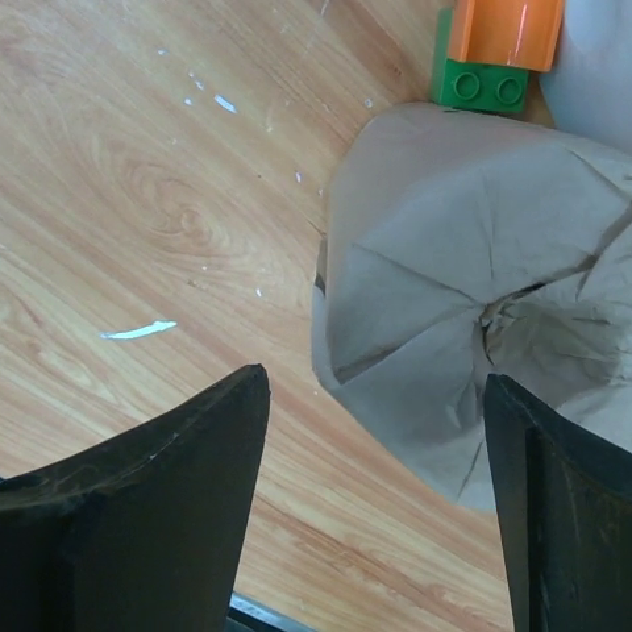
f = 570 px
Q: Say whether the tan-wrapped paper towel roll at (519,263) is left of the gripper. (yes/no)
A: no
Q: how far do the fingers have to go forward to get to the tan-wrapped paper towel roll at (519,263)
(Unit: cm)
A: approximately 1.4 cm
